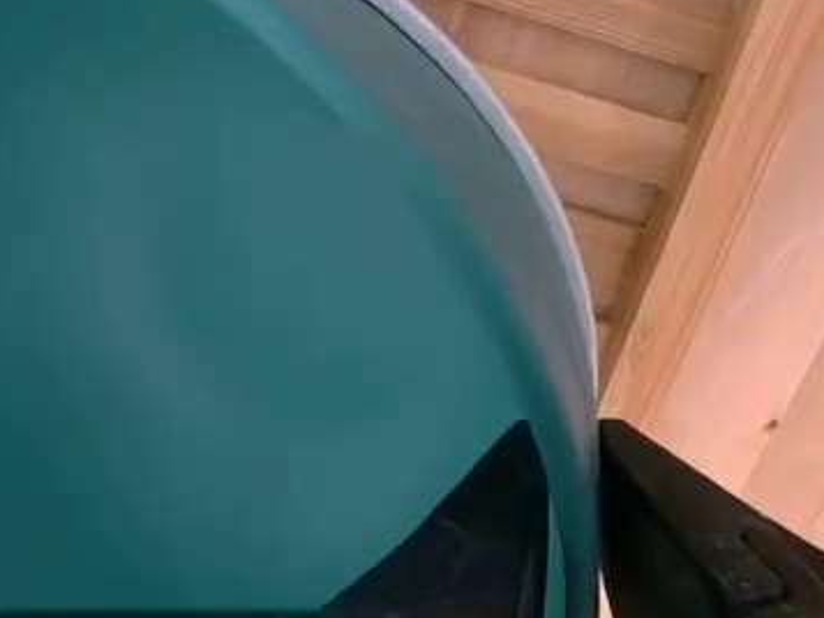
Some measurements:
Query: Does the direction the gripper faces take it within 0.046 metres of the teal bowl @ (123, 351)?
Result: no
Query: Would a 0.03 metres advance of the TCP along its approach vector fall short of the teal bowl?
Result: yes
